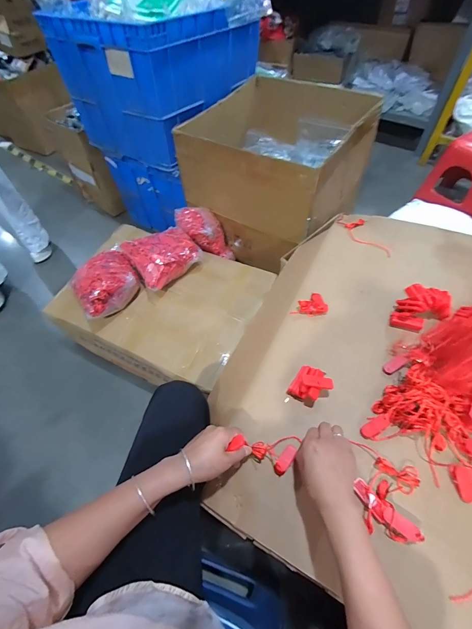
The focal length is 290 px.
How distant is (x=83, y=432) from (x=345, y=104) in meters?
1.91

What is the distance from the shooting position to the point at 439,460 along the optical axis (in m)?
0.48

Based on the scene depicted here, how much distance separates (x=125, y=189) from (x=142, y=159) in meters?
0.40

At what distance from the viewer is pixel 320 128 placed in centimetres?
121.0

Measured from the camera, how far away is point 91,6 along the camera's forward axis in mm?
917

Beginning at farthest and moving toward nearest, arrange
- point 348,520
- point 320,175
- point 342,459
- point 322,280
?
point 320,175 > point 322,280 > point 342,459 > point 348,520

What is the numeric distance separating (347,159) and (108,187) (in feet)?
3.76

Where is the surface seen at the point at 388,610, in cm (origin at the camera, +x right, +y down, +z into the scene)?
(15.2, 29.5, 29.1)

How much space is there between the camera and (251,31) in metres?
1.05

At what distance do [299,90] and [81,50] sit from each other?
0.93 metres

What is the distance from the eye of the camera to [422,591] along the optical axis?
1.365ft

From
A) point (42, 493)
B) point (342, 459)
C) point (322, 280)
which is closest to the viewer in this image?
point (342, 459)

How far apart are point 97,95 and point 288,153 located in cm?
79.9

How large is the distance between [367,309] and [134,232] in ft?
2.94

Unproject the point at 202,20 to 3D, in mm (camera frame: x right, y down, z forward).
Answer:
(-104, -906, 894)

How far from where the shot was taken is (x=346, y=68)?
1.93 meters

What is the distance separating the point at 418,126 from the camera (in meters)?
1.67

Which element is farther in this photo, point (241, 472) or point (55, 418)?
point (55, 418)

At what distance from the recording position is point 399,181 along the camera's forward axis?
1.83 m

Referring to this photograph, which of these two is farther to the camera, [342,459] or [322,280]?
[322,280]

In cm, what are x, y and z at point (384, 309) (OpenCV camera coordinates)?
(32.4, -1.0, 63.7)

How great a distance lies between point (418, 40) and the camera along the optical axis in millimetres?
1776
